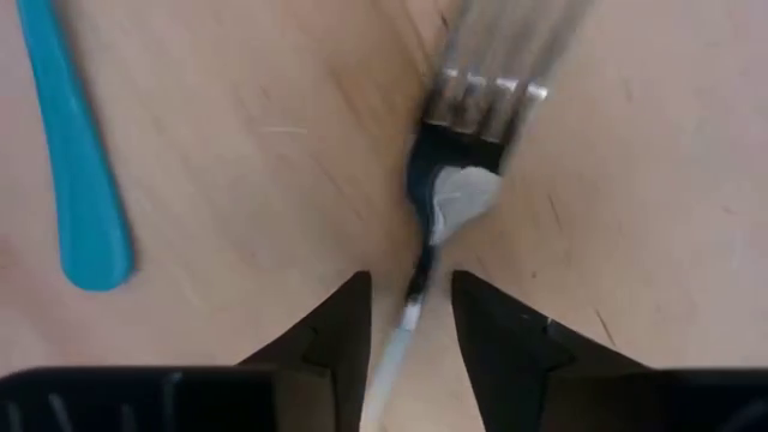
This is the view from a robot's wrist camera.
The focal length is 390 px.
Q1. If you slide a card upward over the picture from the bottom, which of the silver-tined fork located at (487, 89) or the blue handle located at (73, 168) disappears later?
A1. the silver-tined fork

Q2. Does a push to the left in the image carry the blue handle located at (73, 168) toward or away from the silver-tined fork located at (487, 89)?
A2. away from

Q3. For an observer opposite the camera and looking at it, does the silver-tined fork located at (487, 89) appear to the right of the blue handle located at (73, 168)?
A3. no

